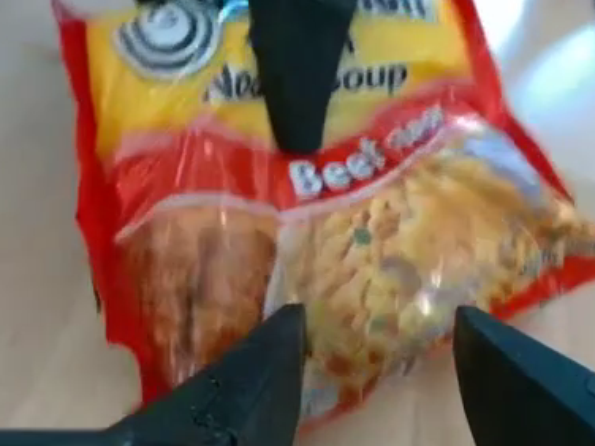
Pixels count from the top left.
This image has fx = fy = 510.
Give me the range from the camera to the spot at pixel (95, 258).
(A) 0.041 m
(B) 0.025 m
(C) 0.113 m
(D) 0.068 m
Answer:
C
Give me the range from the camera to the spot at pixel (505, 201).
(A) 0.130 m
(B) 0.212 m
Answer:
A
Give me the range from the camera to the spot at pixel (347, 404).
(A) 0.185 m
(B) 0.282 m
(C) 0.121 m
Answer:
C
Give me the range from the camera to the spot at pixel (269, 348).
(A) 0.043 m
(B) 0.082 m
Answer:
B
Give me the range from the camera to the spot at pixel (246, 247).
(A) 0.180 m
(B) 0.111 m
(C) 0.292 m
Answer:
B
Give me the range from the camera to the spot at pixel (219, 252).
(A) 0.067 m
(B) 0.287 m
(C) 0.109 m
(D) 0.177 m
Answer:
C
